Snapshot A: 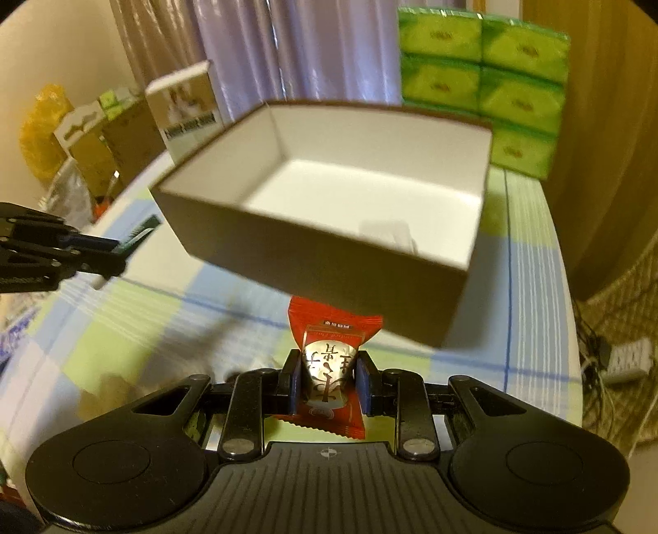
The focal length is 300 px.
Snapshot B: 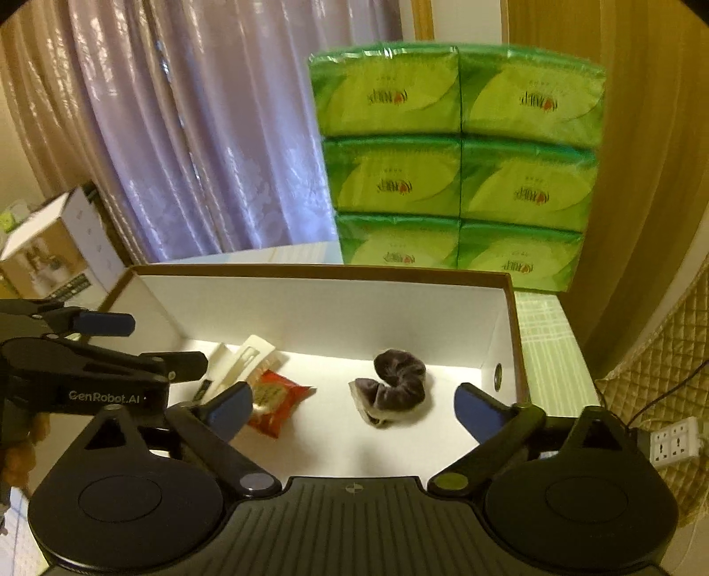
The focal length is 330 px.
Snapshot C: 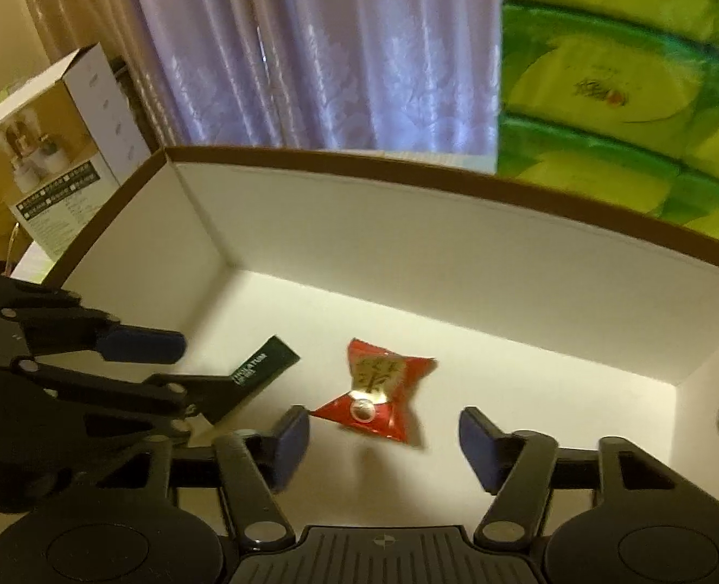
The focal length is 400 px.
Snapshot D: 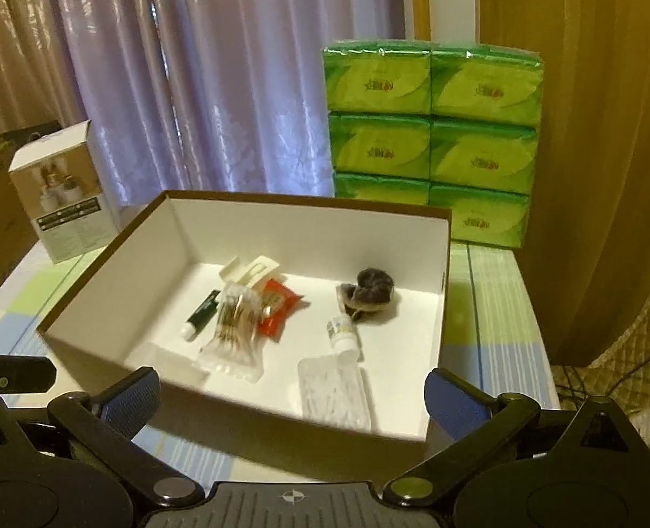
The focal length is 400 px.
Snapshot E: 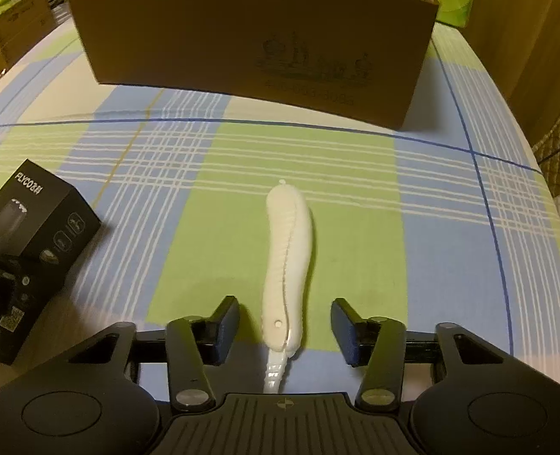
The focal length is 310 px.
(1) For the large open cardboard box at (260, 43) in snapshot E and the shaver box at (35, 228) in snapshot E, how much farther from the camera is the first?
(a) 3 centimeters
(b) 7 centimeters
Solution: (b)
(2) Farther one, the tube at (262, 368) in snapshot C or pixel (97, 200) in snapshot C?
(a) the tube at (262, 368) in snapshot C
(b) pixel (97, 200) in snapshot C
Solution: (b)
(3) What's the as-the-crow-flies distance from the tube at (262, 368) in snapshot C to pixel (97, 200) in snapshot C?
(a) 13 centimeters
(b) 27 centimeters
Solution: (b)
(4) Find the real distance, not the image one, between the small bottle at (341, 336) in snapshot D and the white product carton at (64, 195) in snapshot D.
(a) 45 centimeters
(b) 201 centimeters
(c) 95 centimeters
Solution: (a)
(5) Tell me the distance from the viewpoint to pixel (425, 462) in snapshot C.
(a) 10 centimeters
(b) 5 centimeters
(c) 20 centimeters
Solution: (c)
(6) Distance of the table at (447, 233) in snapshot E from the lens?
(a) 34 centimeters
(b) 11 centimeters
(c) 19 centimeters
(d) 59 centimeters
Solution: (c)
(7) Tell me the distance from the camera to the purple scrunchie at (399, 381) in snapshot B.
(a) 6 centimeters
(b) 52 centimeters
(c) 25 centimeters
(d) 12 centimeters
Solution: (c)
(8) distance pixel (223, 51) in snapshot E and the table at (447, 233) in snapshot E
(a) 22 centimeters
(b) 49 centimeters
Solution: (a)
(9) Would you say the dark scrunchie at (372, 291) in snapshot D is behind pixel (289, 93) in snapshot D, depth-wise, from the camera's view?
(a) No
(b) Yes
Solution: (a)
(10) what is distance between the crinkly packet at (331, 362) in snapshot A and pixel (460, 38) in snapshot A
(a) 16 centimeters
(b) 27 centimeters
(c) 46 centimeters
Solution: (c)
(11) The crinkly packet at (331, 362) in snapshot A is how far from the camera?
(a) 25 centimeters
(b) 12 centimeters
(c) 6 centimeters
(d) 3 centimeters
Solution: (b)
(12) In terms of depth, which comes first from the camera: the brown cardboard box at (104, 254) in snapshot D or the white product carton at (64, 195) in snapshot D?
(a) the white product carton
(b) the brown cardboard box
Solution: (b)
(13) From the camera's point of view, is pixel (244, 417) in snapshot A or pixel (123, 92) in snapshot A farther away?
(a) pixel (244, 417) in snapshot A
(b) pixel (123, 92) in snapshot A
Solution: (b)
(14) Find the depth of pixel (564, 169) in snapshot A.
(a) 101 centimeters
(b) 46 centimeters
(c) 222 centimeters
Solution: (b)
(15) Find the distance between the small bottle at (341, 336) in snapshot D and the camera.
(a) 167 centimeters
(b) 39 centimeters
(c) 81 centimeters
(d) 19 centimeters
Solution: (b)
